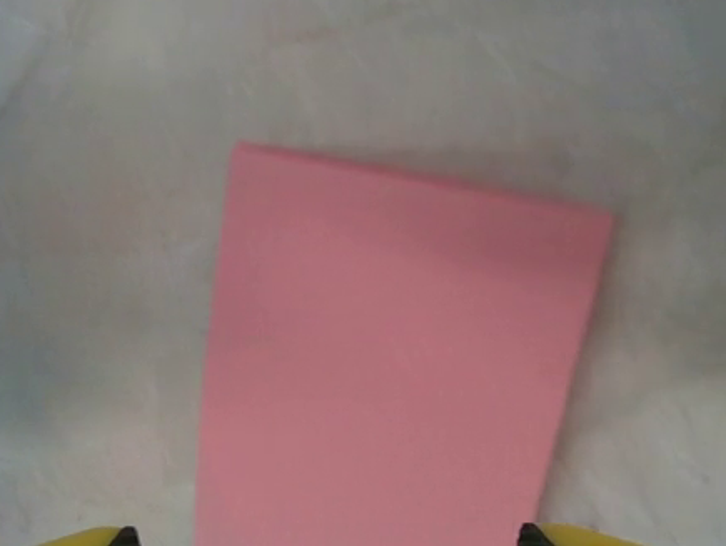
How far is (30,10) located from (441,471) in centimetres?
18.1

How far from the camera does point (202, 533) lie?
189 mm

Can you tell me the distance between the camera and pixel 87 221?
198 millimetres

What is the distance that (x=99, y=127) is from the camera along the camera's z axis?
0.624 ft

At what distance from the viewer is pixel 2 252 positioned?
0.222 metres

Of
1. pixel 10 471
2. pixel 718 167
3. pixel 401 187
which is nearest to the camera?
pixel 718 167

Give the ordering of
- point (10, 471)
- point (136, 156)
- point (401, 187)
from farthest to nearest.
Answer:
point (10, 471)
point (136, 156)
point (401, 187)

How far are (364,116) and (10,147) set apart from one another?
134 mm

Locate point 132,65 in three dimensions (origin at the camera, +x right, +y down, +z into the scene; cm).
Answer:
(-6.4, -5.7, 18.1)

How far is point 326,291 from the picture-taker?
0.158 metres

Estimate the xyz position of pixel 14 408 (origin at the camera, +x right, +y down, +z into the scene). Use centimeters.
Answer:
(-12.9, 5.0, 23.0)

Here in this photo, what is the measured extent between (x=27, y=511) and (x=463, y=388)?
186 mm

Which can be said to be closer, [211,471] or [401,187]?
[401,187]

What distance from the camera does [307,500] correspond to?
0.168 meters

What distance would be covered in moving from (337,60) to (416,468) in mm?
95

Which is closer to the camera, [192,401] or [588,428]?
[588,428]

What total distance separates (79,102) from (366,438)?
0.130 meters

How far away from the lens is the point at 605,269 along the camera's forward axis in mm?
128

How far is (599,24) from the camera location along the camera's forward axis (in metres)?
0.123

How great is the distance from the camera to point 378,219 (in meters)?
0.150

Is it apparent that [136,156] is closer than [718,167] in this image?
No

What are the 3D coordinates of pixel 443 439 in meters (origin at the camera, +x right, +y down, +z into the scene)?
(0.018, 0.038, 0.148)

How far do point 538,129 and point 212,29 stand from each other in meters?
0.086
